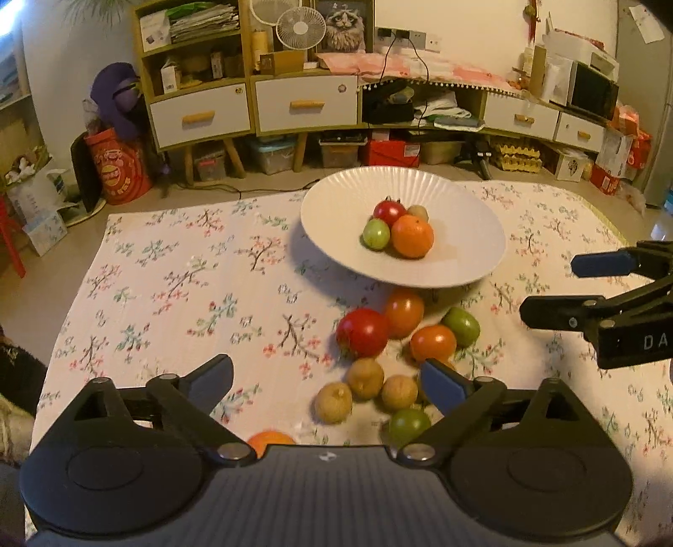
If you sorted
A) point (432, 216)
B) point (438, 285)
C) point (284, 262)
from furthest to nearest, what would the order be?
point (432, 216) → point (284, 262) → point (438, 285)

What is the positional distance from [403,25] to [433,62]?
10.39 inches

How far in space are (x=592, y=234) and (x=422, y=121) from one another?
35.19 inches

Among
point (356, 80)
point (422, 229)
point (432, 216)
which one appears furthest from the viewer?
point (356, 80)

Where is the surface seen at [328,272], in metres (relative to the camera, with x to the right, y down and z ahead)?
(0.001, -0.015, 0.291)

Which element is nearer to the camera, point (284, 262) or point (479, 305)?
point (479, 305)

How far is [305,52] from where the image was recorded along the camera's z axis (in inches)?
37.43

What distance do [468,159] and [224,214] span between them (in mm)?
1205

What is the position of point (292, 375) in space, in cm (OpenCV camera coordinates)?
(-2.6, 6.4, 22.2)

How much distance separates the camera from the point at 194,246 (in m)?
0.329

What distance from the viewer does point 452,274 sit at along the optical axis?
247 mm

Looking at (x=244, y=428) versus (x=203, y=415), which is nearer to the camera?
(x=203, y=415)

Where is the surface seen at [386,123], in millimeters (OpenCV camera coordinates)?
(221, -610, 1038)

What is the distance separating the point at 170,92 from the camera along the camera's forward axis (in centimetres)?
84.0

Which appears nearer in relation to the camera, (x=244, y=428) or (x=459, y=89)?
(x=244, y=428)

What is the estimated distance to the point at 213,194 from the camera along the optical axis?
42.49 inches

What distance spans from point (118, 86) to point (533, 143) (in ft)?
6.057

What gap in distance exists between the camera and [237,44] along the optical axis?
0.838m

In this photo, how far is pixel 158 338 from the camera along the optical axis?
24.3 cm

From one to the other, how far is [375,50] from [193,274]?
127.2 cm

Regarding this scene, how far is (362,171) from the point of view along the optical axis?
36.0cm

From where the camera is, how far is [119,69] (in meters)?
0.765

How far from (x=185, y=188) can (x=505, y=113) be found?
137.4 cm
